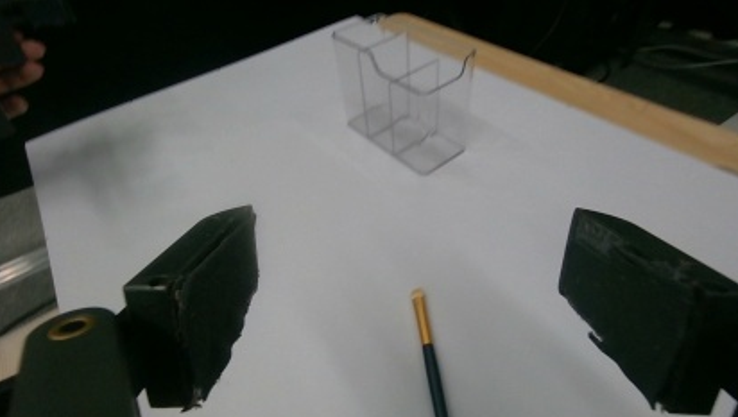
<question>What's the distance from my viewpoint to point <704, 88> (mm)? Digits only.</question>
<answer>1502</answer>
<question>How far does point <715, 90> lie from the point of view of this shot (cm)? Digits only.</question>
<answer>148.8</answer>
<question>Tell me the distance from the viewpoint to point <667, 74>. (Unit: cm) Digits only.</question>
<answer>160.0</answer>
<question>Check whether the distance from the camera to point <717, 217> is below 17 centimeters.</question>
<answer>no</answer>
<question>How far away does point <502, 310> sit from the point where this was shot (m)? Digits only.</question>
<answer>0.264</answer>
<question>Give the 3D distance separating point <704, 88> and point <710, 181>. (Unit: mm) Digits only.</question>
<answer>1617</answer>
